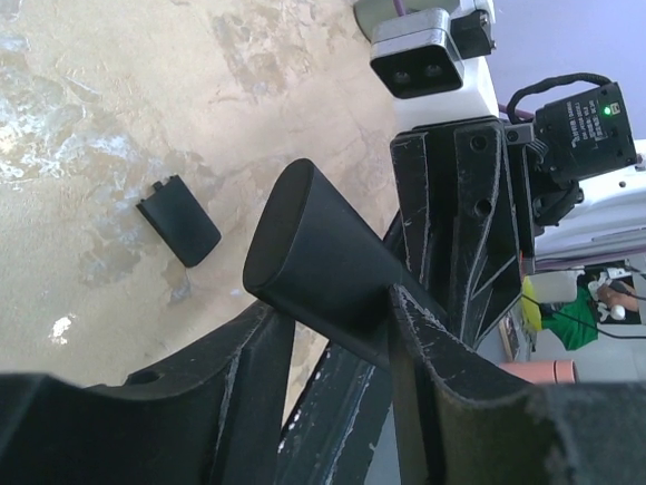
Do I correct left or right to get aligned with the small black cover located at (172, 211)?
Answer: left
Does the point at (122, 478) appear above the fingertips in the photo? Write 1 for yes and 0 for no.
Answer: 0
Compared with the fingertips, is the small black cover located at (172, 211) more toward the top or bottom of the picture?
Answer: top
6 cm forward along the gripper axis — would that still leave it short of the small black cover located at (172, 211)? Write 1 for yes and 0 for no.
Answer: 1
